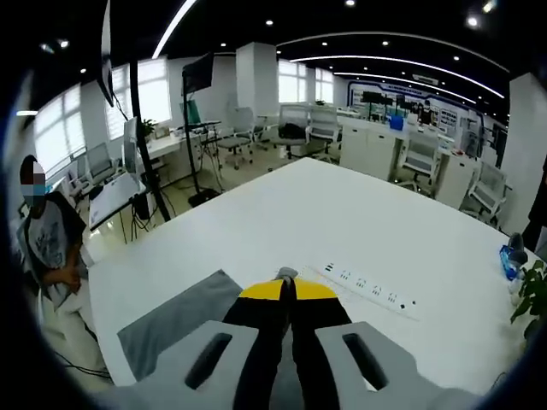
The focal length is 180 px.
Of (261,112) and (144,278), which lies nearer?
(144,278)

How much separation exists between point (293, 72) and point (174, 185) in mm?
5129

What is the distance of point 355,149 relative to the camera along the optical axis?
2383 mm

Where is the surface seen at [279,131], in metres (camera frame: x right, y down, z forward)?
(-0.055, -1.001, 2.491)

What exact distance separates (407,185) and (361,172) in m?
0.74

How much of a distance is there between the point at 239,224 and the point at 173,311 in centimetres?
32.4

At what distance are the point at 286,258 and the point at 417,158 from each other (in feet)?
7.55

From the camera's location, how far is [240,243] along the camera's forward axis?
46.7 centimetres

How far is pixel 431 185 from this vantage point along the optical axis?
2065mm

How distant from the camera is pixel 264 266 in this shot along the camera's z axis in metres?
0.40

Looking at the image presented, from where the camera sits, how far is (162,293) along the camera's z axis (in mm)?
312

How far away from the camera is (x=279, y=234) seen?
49.9cm

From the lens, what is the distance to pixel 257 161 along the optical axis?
3.07 m

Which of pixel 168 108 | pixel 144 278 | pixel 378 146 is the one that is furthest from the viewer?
pixel 168 108

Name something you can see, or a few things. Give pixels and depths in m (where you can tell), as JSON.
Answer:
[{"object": "towel", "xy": [175, 320], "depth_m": 0.261}, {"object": "blue bottle", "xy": [510, 256]}, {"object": "table", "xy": [282, 213], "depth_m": 0.584}, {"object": "seated person", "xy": [52, 248]}, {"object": "white power strip", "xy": [367, 293], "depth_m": 0.324}]

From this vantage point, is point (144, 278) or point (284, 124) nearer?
point (144, 278)

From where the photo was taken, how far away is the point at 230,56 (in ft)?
11.65

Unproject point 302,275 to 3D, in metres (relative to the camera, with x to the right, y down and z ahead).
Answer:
(0.043, 0.169, 0.381)
